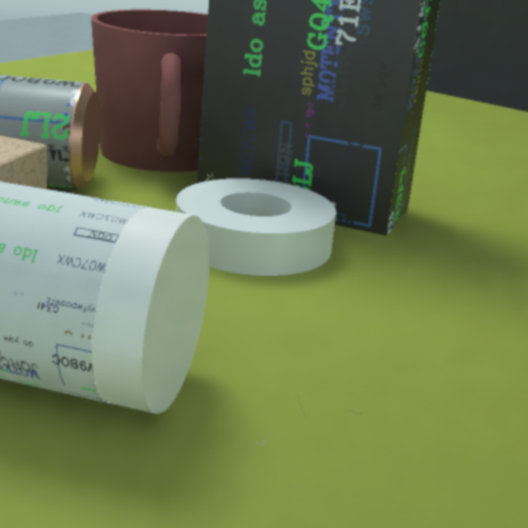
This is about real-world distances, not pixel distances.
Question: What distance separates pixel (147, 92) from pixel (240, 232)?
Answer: Approx. 14.0cm

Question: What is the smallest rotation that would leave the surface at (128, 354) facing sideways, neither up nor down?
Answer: Approx. 0 degrees

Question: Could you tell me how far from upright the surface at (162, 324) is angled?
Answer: Approx. 0 degrees

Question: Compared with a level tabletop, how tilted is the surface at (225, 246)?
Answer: Approx. 90 degrees

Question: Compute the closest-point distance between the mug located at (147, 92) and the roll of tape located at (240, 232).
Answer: Approx. 4.2cm

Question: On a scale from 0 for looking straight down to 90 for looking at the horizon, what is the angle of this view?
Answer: Approx. 67 degrees

